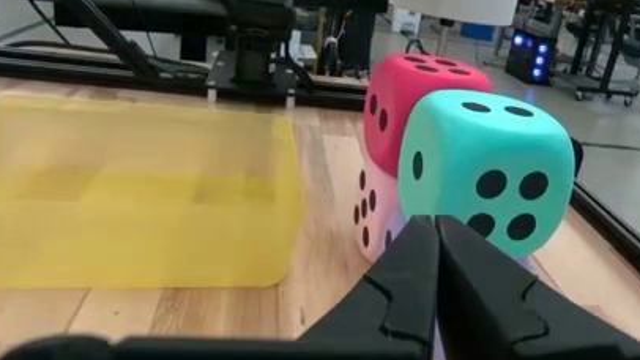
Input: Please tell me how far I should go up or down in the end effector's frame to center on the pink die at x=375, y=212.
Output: It's 12.3 cm down.
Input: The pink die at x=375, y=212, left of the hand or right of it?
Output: Hmm, left.
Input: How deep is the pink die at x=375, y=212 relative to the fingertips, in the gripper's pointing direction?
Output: About 24.1 cm.
